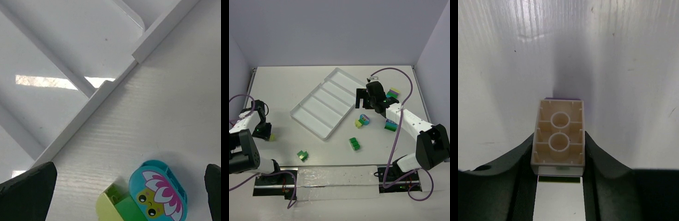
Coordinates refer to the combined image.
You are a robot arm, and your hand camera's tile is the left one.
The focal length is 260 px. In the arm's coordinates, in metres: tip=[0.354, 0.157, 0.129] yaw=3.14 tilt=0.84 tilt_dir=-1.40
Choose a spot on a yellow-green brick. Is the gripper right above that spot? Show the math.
Yellow-green brick: at (114, 212)
Spot straight below the gripper: (156, 150)
Error right in the picture ≈ -0.035 m
Error up in the picture ≈ -0.055 m
Picture right, in the arm's axes = (cos(yaw), sin(yaw)) = (cos(3.14), sin(3.14)) = (-1.000, 0.002)
Picture up, in the arm's axes = (-sin(yaw), cos(yaw)) = (-0.002, -1.000)
Move = error right × picture right + error up × picture up = -0.035 × (-1.000, 0.002) + (-0.055) × (-0.002, -1.000) = (0.035, 0.055) m
New position = tip + move = (0.354, 0.157) + (0.035, 0.055) = (0.389, 0.212) m
Distance to move = √(0.035² + 0.055²) = 0.065 m
Lined up (within 0.02 m)? 0.065 ≥ 0.02, so no
